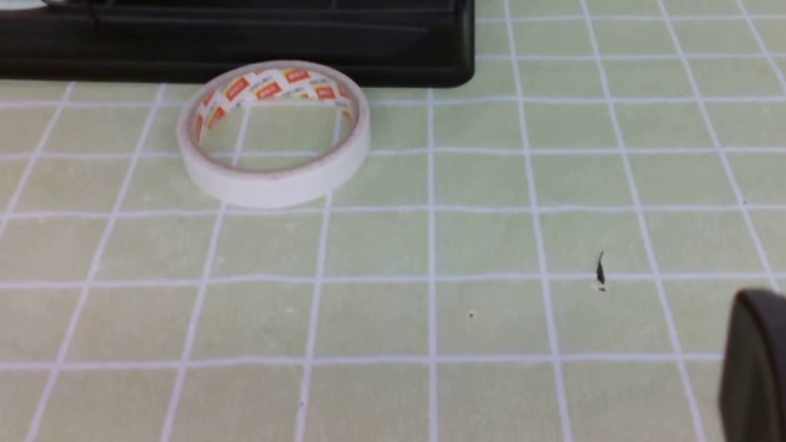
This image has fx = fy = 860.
Robot gripper fingers open to 0.2 m: is the tape roll too wide to fit between them?
nope
Please say which way the tape roll must be moved horizontally for it to be centred in this photo.
right
